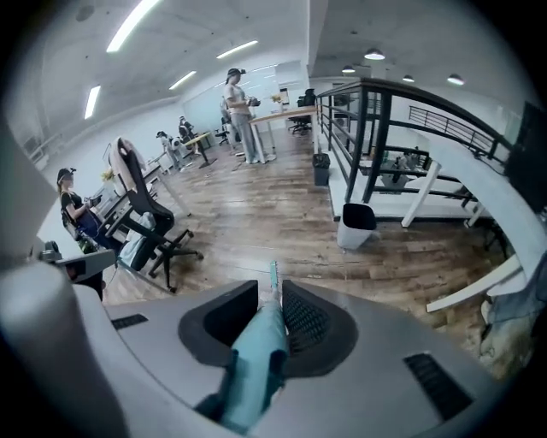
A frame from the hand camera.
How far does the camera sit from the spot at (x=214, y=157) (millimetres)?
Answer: 3468 millimetres
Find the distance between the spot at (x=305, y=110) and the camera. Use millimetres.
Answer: 1448 millimetres
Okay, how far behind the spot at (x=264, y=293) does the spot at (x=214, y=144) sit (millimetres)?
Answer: 4354 millimetres
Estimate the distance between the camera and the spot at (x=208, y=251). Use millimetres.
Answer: 1137 millimetres
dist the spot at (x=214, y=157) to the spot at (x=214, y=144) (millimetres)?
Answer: 2464 millimetres
